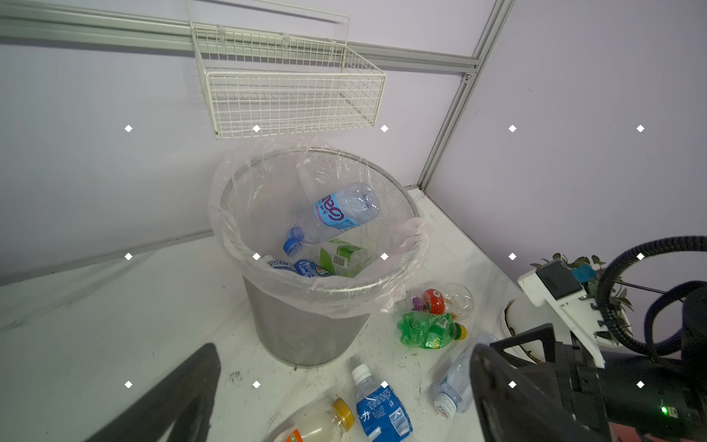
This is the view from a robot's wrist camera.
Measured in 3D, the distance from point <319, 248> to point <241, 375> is 23.8 cm.
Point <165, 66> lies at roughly 39.1 cm from the camera.
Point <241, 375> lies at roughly 41.9 cm from the camera.
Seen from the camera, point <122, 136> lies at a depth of 42.3 cm.
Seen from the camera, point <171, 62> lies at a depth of 39.1 cm.
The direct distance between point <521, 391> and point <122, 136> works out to 58.5 cm.
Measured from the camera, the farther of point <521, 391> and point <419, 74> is point <419, 74>.
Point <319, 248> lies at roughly 48.6 cm from the camera.
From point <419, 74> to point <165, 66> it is 55.0 cm.
